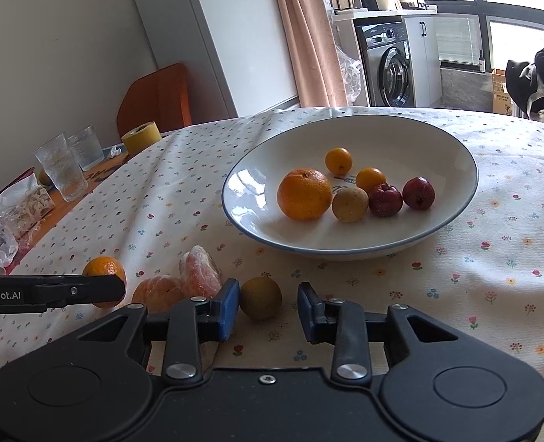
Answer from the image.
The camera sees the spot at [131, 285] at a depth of 0.227 m.
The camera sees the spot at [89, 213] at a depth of 0.377 m.
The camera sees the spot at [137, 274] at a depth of 0.237 m.
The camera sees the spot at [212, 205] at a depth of 0.293 m.
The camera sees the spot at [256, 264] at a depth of 0.209 m.
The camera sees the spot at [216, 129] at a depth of 0.519 m.
